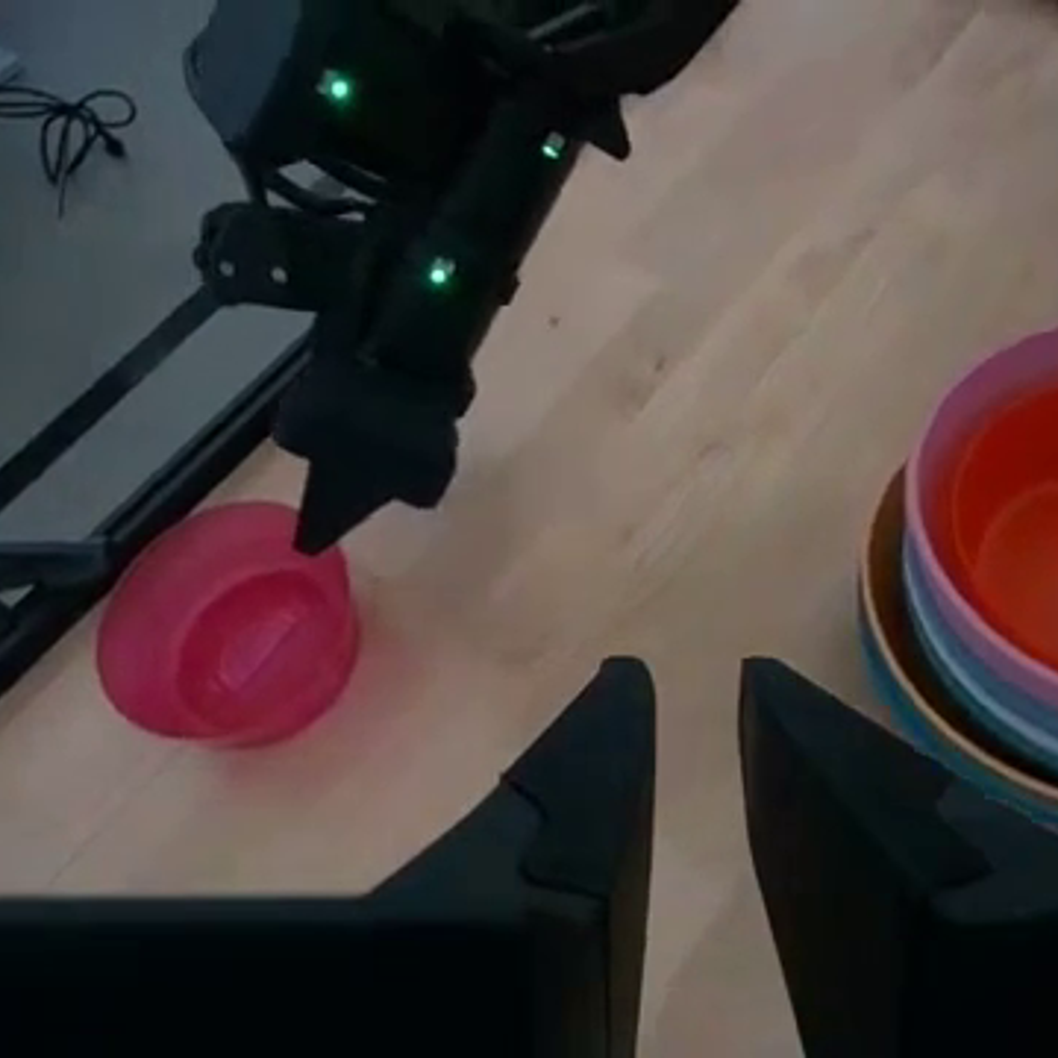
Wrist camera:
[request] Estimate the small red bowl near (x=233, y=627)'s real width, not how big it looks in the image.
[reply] Approximately 0.120 m
